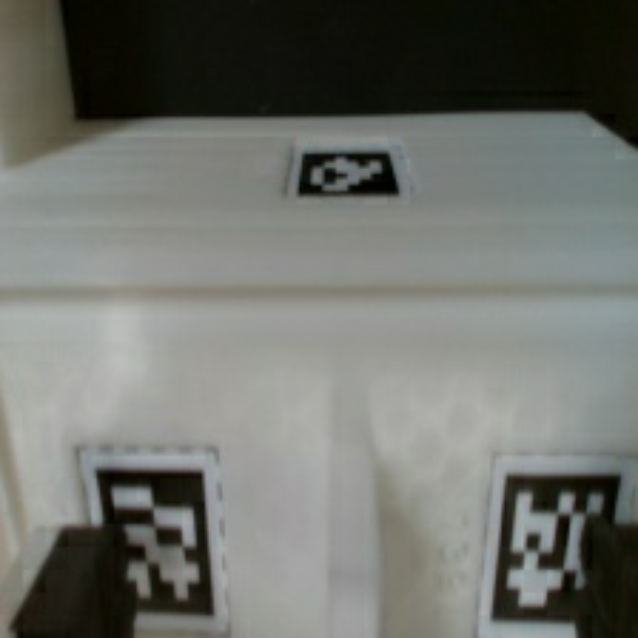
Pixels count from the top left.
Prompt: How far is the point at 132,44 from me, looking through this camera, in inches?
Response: Depth: 4.6 in.

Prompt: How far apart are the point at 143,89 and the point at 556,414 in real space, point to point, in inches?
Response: 4.1 in

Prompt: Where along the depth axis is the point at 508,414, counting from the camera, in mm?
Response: Maybe 77 mm.

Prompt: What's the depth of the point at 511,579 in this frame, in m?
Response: Roughly 0.087 m.

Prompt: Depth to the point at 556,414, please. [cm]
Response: The depth is 7.7 cm.

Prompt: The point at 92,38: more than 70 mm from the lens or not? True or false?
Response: true

